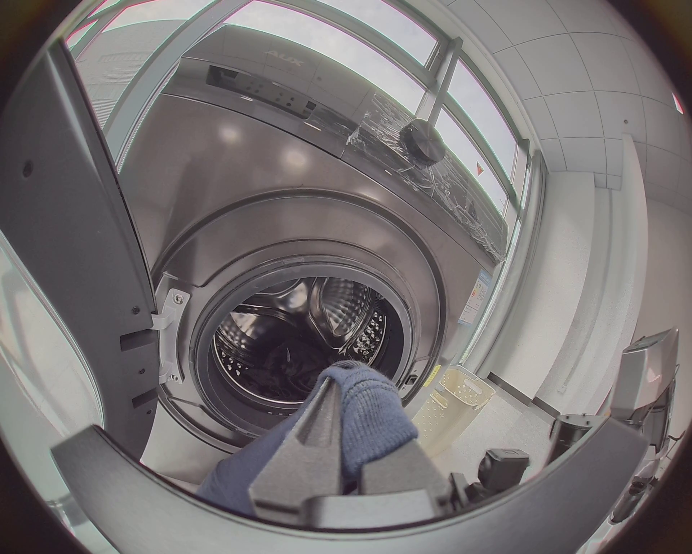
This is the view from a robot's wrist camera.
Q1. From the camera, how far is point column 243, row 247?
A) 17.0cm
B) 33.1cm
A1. A) 17.0cm

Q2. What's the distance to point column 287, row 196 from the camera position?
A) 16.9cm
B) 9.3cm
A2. A) 16.9cm

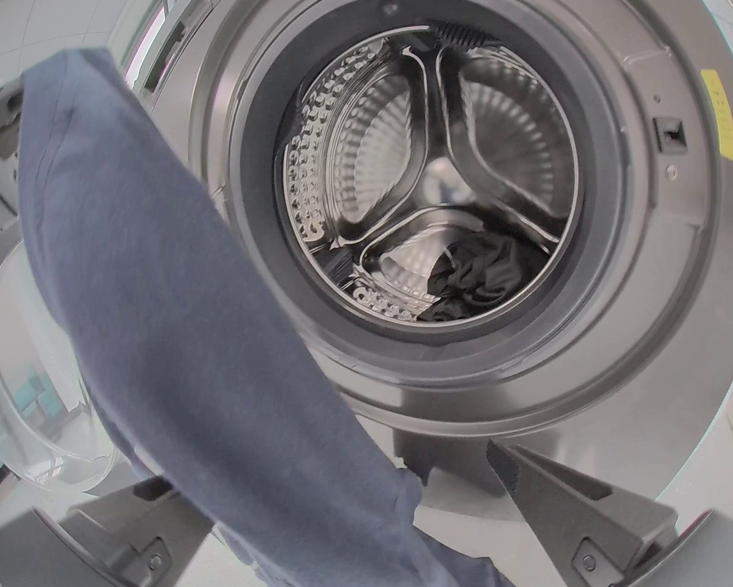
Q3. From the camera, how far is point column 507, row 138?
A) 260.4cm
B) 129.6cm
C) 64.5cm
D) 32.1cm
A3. D) 32.1cm

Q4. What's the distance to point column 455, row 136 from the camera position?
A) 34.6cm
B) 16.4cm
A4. A) 34.6cm

